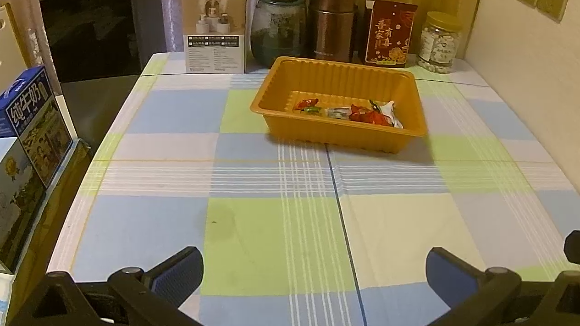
**Planning a pinch grasp on the orange tray: how wide is it in cm?**
About 27.7 cm

**what's the real distance the red packet seen at (x=389, y=34) to the white box seen at (x=215, y=34)
[cm]**
About 38.9 cm

**Can you tell how far the brown canister is from the camera in cm?**
About 70.6 cm

